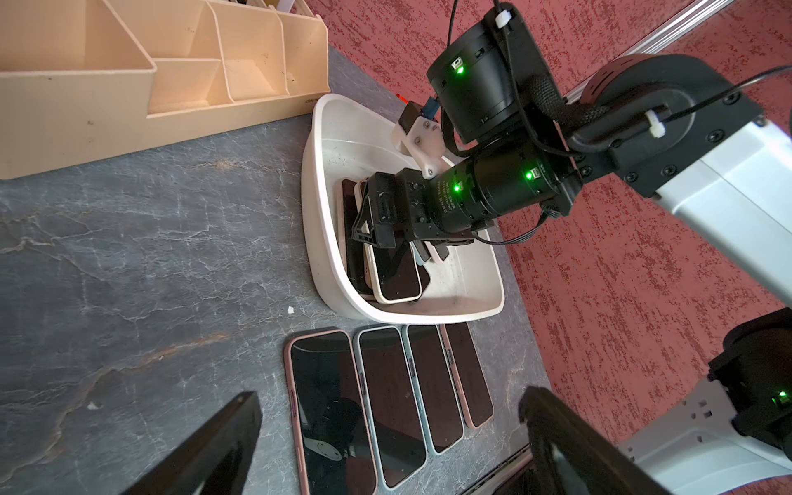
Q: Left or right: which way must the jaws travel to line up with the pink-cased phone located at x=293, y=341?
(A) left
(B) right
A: A
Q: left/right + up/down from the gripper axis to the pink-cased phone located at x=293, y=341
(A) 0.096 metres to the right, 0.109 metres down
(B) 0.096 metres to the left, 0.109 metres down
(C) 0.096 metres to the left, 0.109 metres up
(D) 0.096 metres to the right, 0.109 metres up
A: B
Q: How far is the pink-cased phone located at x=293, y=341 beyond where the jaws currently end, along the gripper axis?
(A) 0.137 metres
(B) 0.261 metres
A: A
